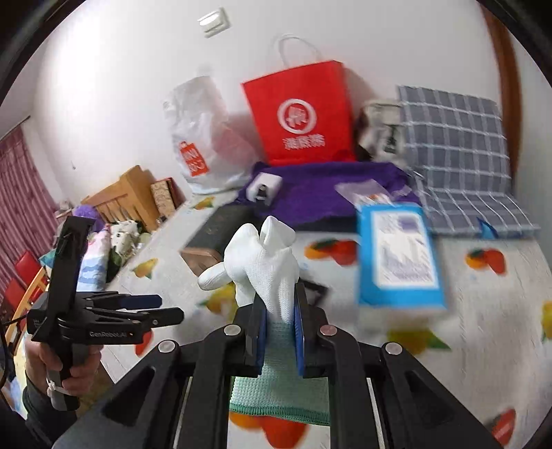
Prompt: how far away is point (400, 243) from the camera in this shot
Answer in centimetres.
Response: 20.7 cm

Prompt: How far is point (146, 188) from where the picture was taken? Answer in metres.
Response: 0.898 m

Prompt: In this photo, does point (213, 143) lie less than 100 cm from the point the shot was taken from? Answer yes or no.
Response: Yes

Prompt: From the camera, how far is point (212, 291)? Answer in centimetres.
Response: 30.6 cm

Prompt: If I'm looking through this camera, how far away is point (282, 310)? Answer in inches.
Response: 3.7 in

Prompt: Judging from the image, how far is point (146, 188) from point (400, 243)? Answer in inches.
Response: 42.8 in

